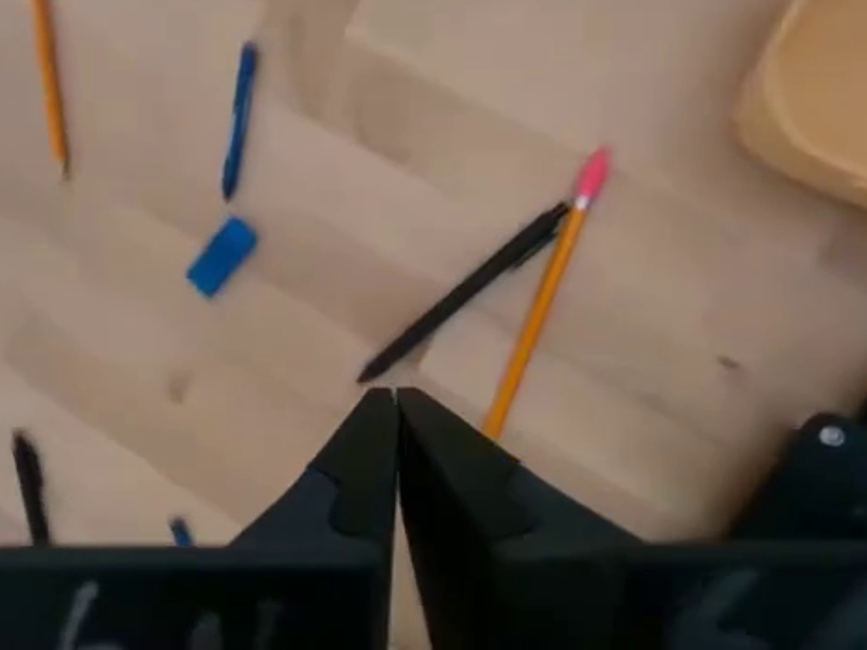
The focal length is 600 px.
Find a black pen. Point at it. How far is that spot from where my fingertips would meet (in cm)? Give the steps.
Where the fingertips would meet: at (405, 416), depth ≈ 10.9 cm
Black pen: at (537, 234), depth ≈ 30.3 cm
Forward = object depth - fingertip depth = 30.3 - 10.9 = 19.4 cm
Right of the fingertips ≈ 8.6 cm
Down from the fingertips ≈ -5.8 cm
Total distance = √(forward² + right² + down²) = √(19.4² + 8.6² + (-5.8)²) = 22.0 cm
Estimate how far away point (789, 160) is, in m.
0.247
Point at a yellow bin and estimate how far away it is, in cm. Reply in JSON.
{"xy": [838, 110], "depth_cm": 26.6}
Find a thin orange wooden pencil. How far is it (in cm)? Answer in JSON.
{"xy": [54, 114], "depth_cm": 37.0}
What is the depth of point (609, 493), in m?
0.312
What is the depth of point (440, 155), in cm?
31.7
